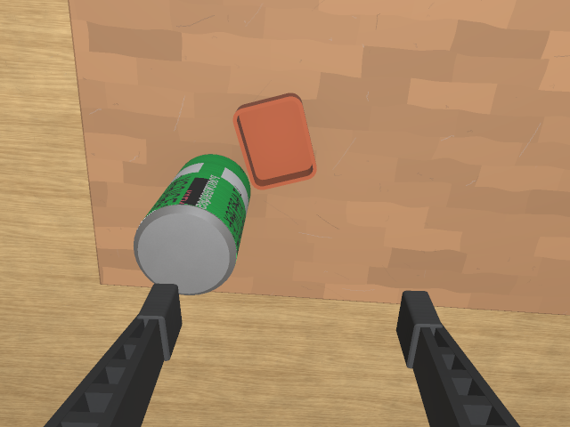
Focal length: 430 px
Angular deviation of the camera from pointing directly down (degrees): 24
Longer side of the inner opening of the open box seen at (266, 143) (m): 0.063
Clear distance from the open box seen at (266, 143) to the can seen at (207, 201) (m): 0.004
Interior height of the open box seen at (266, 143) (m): 0.017
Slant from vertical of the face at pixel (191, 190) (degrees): 0
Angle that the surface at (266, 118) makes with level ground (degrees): 0
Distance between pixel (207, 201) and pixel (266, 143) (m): 0.107
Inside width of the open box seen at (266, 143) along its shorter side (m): 0.050
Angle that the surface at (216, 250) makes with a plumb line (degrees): 90
